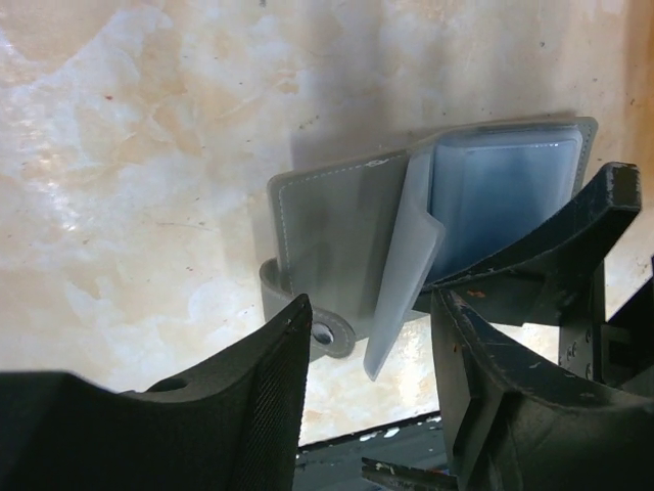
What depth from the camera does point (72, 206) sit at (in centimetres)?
18.0

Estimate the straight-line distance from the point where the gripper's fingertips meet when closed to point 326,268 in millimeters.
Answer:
50

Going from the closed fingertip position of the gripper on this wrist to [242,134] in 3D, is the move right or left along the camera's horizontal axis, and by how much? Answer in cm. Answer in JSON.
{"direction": "left", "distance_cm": 5.0}

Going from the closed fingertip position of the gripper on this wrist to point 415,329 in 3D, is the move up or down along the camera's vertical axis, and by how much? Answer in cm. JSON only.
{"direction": "down", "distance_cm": 2.9}

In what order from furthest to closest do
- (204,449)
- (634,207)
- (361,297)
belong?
(361,297) > (634,207) > (204,449)

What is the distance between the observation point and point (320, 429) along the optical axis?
0.276 metres

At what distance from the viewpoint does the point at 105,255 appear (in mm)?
192

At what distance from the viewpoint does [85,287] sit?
0.649ft

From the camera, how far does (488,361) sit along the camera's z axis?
87mm

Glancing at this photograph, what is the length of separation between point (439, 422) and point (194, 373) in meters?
0.258

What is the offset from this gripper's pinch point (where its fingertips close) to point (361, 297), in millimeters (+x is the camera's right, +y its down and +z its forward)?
(-1, 5, 58)

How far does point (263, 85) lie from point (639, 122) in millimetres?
188

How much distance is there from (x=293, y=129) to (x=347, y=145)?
0.024 metres

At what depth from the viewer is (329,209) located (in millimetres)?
187

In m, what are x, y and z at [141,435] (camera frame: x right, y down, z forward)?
(-0.018, 0.018, 0.045)

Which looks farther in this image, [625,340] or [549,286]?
[549,286]

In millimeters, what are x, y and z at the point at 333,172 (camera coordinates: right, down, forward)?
(3, -30, 185)

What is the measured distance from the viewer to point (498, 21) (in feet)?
0.566

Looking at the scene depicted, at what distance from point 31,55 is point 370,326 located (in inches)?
6.48

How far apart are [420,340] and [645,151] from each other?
0.162m

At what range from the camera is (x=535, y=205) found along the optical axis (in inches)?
7.77

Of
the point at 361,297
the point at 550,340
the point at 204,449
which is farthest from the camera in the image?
the point at 550,340

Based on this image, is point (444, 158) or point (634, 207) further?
point (444, 158)

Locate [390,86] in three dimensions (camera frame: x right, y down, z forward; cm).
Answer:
(2.6, -6.5, 17.8)

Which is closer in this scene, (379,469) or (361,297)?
(379,469)

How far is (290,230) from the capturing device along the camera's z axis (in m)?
0.187

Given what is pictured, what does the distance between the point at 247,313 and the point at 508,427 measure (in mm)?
172
